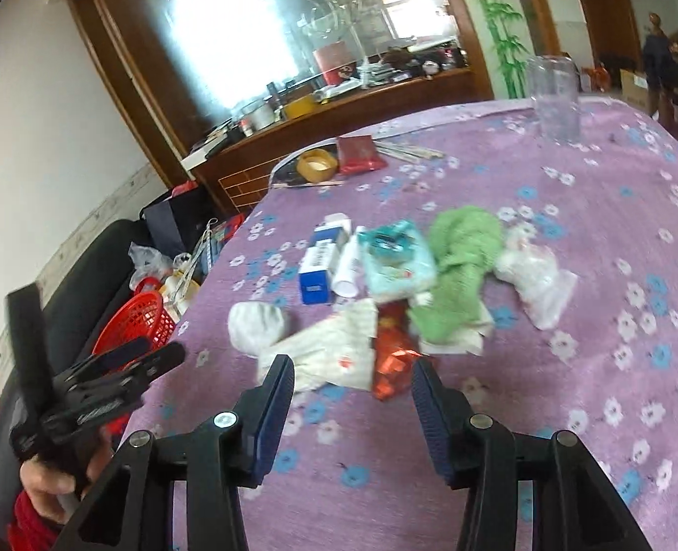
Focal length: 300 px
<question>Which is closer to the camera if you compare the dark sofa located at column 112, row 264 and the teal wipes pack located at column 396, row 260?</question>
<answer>The teal wipes pack</answer>
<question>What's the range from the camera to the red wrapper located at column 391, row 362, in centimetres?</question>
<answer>20.2 cm</answer>
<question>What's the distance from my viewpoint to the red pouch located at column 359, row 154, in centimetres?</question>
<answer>53.7 cm</answer>
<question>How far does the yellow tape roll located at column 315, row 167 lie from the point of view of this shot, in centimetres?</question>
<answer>53.9 cm</answer>
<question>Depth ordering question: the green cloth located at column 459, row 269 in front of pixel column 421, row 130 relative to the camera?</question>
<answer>Yes</answer>
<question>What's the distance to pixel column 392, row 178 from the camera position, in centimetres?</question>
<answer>46.6 cm</answer>
